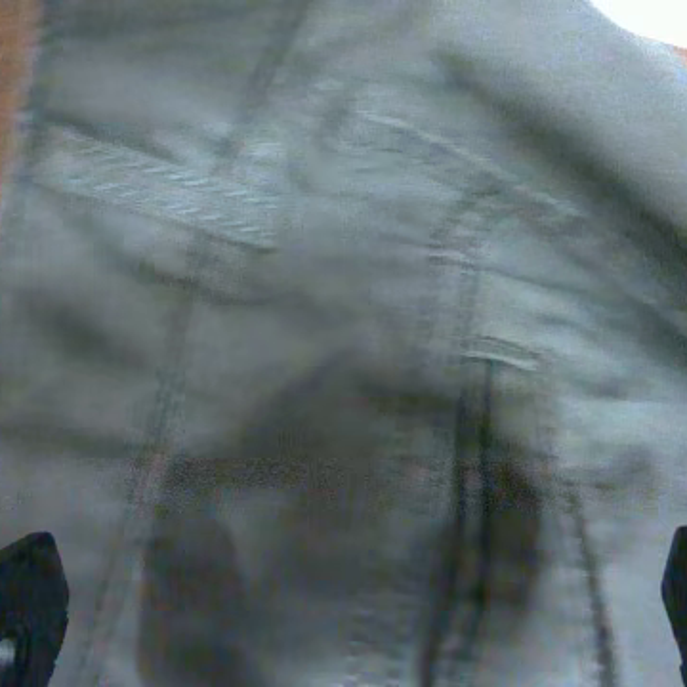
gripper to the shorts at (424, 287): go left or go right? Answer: right
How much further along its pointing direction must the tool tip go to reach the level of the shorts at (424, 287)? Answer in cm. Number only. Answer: 11.3
